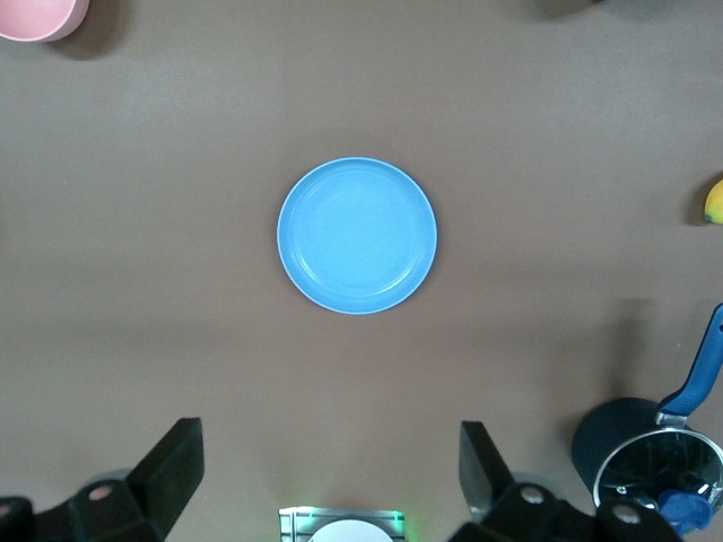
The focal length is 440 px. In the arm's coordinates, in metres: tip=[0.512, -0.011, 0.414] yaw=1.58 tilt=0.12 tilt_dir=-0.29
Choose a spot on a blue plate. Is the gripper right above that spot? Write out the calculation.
Blue plate: at (357, 226)
Where the gripper would land: (363, 245)
Error right in the picture: about -0.008 m
Error up in the picture: about 0.024 m
Picture right, in the arm's axes = (cos(yaw), sin(yaw)) = (cos(1.58), sin(1.58)) = (-0.009, 1.000)
Picture up, in the arm's axes = (-sin(yaw), cos(yaw)) = (-1.000, -0.009)
Move = error right * picture right + error up * picture up = -0.008 * (-0.009, 1.000) + 0.024 * (-1.000, -0.009) = (-0.024, -0.008) m
New position = tip + move = (0.512, -0.011) + (-0.024, -0.008) = (0.488, -0.019) m
Length of the move = sqrt((-0.024)^2 + (-0.008)^2) = 0.025 m
Lined up (within 0.02 m)? 0.025 >= 0.02, so no
